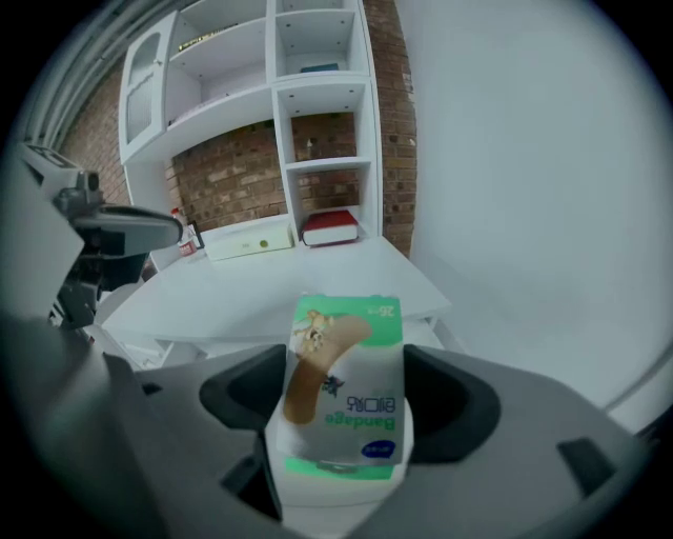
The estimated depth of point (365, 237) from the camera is 54.0 centimeters.
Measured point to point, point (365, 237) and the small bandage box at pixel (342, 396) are 50.9 centimeters apart.
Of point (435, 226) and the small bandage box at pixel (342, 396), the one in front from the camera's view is the small bandage box at pixel (342, 396).
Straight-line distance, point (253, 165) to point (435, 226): 90.1 centimeters.
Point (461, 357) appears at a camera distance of 5.6 centimeters.
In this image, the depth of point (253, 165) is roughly 62.4 centimeters.
